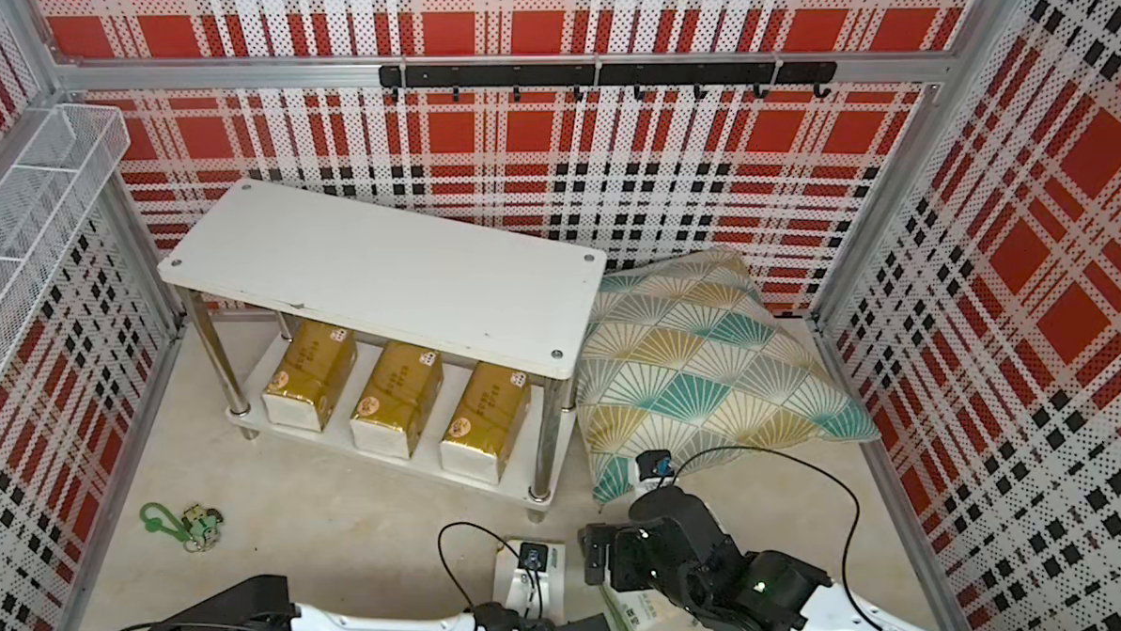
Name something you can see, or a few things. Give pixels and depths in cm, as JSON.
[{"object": "white two-tier shelf", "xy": [444, 351], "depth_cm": 73.9}, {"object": "green gold patterned cushion", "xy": [686, 356], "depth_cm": 95.3}, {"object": "green figure keychain", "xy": [198, 528], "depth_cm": 95.4}]
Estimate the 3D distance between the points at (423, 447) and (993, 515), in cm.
74.9
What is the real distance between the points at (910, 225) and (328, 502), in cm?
97.2
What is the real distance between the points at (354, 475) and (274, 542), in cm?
14.5
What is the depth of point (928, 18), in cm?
88.4
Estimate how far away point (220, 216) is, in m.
0.88
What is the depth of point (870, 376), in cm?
115.3
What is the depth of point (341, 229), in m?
0.86
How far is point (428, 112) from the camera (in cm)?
98.8
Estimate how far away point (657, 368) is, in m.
0.94
